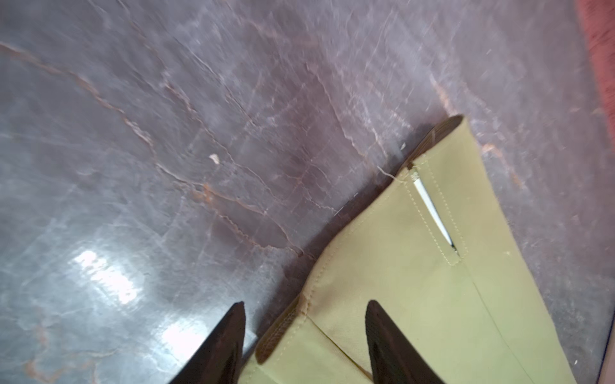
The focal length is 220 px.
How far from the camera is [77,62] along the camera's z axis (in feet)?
0.33

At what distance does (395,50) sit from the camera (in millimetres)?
173

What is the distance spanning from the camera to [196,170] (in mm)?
120

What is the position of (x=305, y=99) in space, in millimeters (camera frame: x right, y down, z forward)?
(0, -57, 144)

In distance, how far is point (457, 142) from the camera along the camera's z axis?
16.7 centimetres

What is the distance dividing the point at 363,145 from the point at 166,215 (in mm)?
134

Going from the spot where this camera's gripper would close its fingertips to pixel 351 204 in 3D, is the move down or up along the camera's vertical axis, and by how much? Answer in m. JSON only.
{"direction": "up", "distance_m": 0.040}

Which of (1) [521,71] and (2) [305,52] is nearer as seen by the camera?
(2) [305,52]

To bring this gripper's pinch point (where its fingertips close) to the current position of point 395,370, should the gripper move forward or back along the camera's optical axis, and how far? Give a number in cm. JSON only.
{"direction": "back", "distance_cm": 2.9}

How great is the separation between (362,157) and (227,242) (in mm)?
109

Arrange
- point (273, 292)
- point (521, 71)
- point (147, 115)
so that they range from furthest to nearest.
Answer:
point (521, 71) → point (273, 292) → point (147, 115)

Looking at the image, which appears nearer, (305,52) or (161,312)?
(161,312)

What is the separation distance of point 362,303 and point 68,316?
6.41 inches

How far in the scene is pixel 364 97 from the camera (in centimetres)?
16.2

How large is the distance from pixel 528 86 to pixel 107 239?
1.335 ft

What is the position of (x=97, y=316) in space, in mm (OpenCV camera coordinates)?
(-101, 58, 105)

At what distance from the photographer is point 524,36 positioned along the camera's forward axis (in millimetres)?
244

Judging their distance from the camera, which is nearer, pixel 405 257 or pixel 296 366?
pixel 296 366

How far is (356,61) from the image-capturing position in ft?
0.52

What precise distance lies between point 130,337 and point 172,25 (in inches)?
6.07

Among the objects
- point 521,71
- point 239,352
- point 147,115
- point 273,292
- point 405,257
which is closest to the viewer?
point 239,352

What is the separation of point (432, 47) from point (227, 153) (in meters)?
0.20

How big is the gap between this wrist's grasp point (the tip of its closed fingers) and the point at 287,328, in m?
0.04

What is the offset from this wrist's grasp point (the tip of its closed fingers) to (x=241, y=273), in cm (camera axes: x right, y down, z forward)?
(-3.9, -0.3, 3.5)

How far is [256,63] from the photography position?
5.18 inches

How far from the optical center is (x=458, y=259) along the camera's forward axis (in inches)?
7.21

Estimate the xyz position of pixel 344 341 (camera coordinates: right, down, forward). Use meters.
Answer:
(0.026, 0.095, 0.145)
